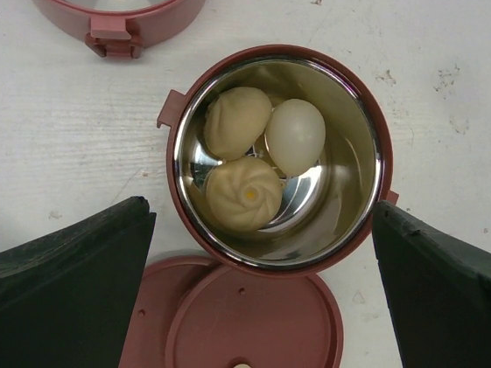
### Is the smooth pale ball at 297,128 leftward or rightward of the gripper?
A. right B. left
A

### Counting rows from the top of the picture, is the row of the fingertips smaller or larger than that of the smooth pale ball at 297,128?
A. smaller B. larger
B

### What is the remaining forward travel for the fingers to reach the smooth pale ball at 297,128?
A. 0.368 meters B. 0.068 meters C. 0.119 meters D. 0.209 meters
C

